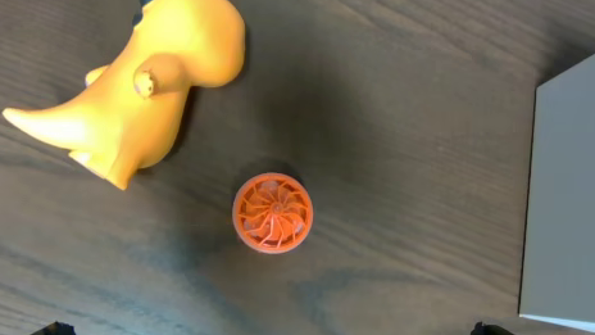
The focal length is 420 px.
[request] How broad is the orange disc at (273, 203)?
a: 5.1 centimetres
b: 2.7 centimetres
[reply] a
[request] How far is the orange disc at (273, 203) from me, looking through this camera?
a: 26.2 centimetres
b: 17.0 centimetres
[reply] a
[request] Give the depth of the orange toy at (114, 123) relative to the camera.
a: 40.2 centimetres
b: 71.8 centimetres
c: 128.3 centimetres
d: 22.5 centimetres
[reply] d
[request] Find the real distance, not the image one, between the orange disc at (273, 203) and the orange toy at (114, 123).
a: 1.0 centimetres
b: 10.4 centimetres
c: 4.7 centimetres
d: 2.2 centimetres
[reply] b
